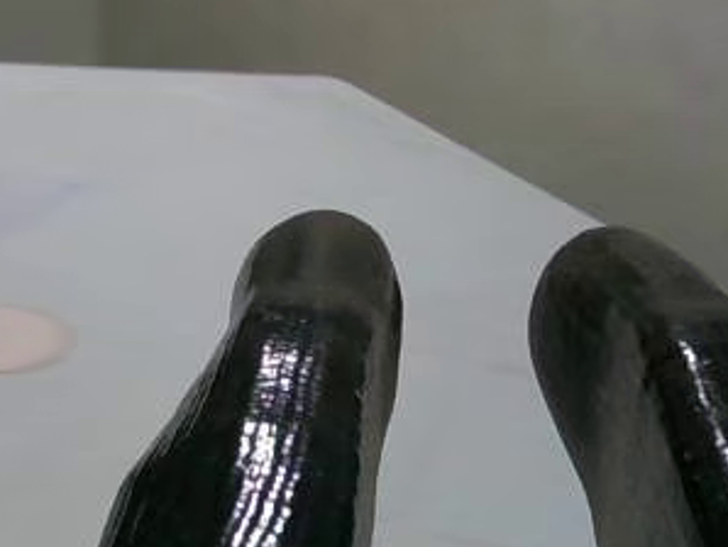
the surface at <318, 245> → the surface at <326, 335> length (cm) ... 1.9
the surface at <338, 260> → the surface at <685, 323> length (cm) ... 3.1
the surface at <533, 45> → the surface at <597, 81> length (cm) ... 7.5
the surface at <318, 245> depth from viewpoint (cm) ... 9.2
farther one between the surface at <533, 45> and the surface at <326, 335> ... surface at <533, 45>
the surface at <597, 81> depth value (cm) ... 81.7
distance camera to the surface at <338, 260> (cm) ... 9.0
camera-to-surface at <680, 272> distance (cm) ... 8.5
